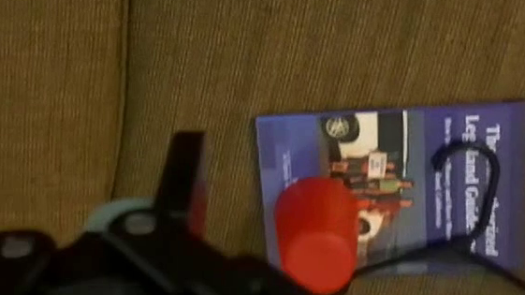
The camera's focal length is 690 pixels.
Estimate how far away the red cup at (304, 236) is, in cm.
55.9
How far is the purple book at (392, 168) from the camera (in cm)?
63.4
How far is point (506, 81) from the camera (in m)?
0.58
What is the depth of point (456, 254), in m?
0.61
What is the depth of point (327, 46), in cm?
57.7
